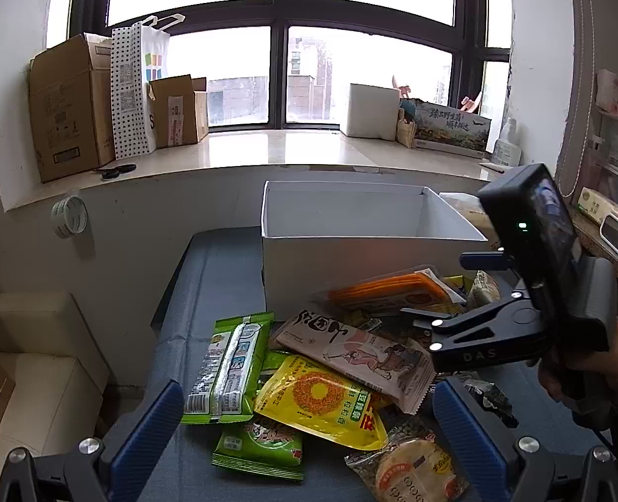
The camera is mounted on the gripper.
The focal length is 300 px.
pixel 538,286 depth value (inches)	5.2
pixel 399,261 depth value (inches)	14.1
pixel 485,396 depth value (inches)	8.2
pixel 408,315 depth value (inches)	9.2
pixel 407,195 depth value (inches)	20.9
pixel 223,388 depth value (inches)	9.8
